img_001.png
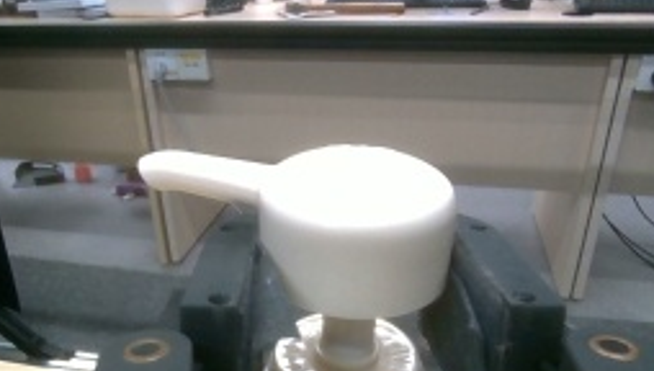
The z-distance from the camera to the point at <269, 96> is 4.9 feet.
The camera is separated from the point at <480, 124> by 4.8 feet.
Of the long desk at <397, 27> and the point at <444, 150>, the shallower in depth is the long desk at <397, 27>.
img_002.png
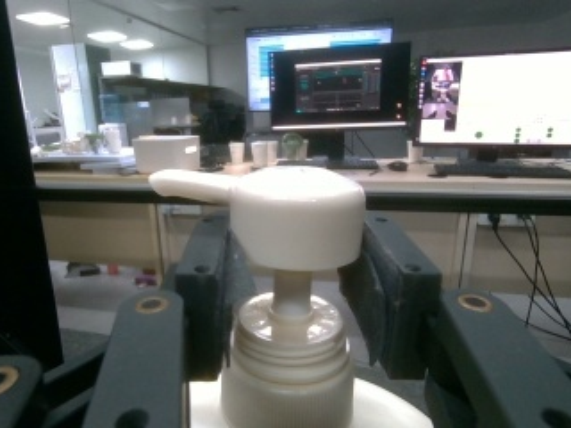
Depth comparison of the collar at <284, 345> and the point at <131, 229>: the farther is the point at <131, 229>.
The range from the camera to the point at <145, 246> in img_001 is 6.1 feet.
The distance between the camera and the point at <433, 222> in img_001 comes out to 0.3 feet.
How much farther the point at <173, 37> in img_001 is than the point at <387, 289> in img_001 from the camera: 2.9 feet.
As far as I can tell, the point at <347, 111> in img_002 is 5.8 feet from the camera.
